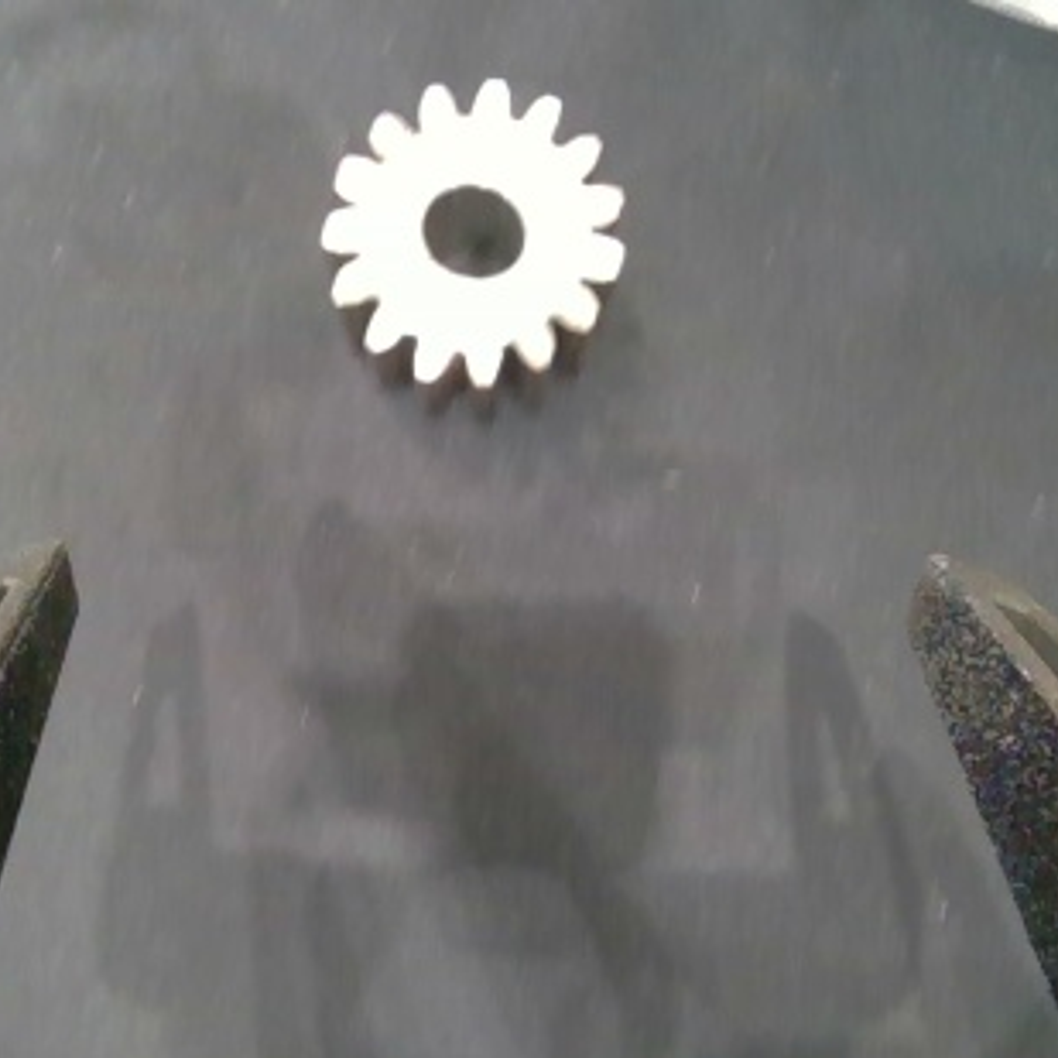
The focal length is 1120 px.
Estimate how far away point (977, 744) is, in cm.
11.1
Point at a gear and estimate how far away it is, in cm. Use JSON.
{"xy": [474, 220], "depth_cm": 16.2}
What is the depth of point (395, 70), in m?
0.18
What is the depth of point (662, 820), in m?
0.18
